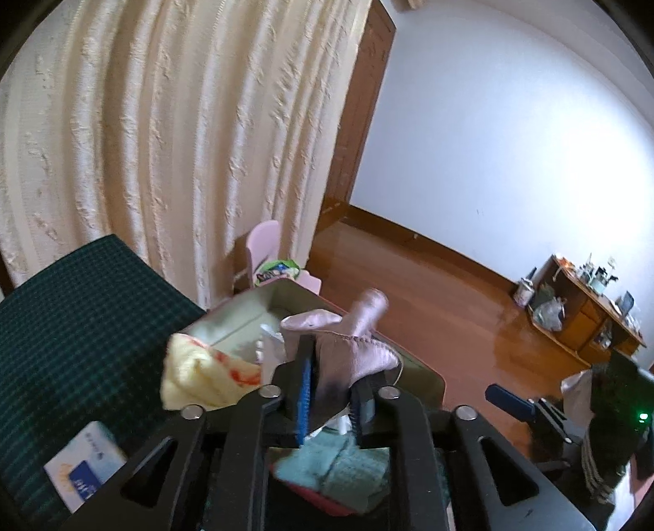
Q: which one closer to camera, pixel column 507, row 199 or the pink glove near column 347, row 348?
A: the pink glove near column 347, row 348
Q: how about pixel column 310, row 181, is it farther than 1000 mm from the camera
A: yes
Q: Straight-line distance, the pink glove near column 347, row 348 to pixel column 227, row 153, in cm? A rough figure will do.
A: approximately 84 cm
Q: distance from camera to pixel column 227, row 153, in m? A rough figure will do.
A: approximately 0.75 m
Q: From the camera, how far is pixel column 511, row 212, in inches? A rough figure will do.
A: approximately 74 in
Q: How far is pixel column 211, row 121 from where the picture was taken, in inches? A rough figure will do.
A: approximately 24 in
